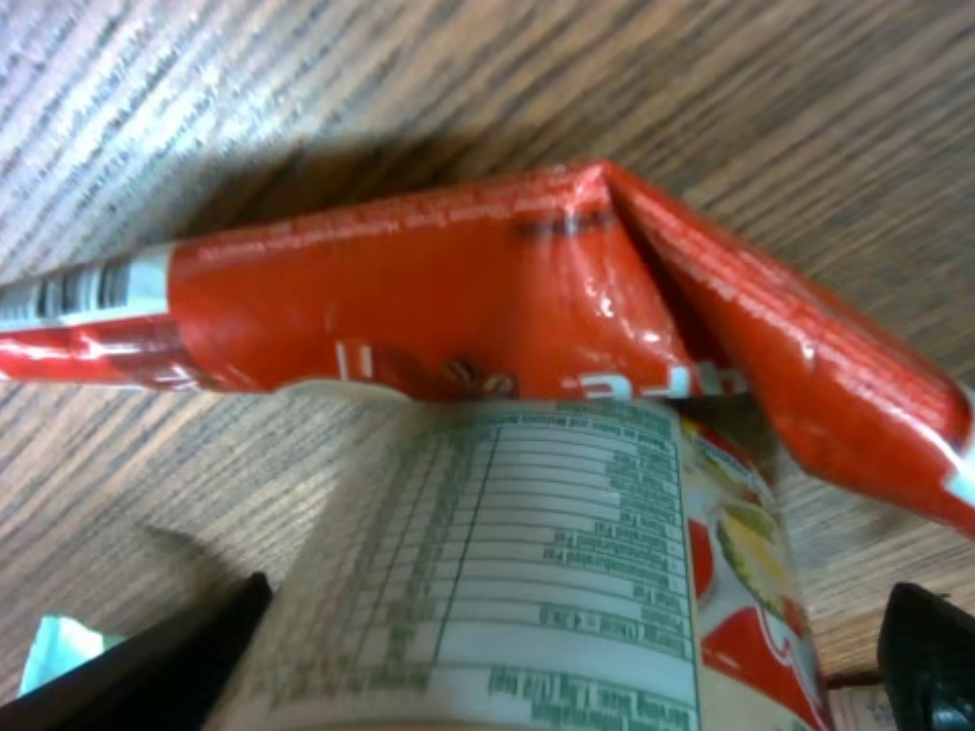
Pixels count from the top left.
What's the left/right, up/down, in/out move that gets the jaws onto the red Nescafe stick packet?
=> Left 0.3 centimeters, up 5.2 centimeters, back 1.1 centimeters.
